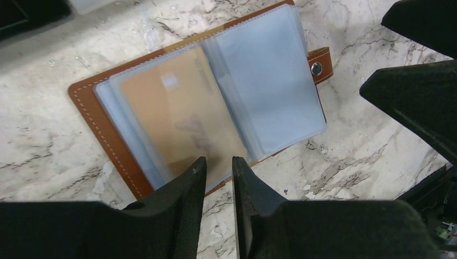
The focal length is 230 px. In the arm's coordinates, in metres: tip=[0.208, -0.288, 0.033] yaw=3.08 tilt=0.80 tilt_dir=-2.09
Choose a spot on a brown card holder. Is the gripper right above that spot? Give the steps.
Brown card holder: pixel (81, 93)
Where the gripper would land: (212, 156)
Error right in the image ≈ -0.074 m
Error up in the image ≈ 0.044 m
Image right, in the arm's axes = (cos(yaw), sin(yaw)) = (cos(3.08), sin(3.08)) = (-0.998, 0.062)
Image up, in the arm's axes = (-sin(yaw), cos(yaw)) = (-0.062, -0.998)
Move = error right × image right + error up × image up = -0.074 × (-0.998, 0.062) + 0.044 × (-0.062, -0.998) = (0.071, -0.049) m
Target = tip + move = (0.208, -0.288) + (0.071, -0.049) = (0.279, -0.337) m
Distance to move = √(0.071² + (-0.049)²) = 0.086 m
Lined up (within 0.02 m)? 0.086 ≥ 0.02, so no
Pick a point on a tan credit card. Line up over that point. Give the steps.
Tan credit card: pixel (173, 96)
Where the gripper would land: (212, 156)
Error right in the image ≈ -0.025 m
Error up in the image ≈ 0.041 m
Image right, in the arm's axes = (cos(yaw), sin(yaw)) = (cos(3.08), sin(3.08)) = (-0.998, 0.062)
Image up, in the arm's axes = (-sin(yaw), cos(yaw)) = (-0.062, -0.998)
Move = error right × image right + error up × image up = -0.025 × (-0.998, 0.062) + 0.041 × (-0.062, -0.998) = (0.022, -0.042) m
Target = tip + move = (0.208, -0.288) + (0.022, -0.042) = (0.230, -0.330) m
Distance to move = √(0.022² + (-0.042)²) = 0.047 m
Lined up before moving (within 0.02 m)? 0.047 ≥ 0.02, so no
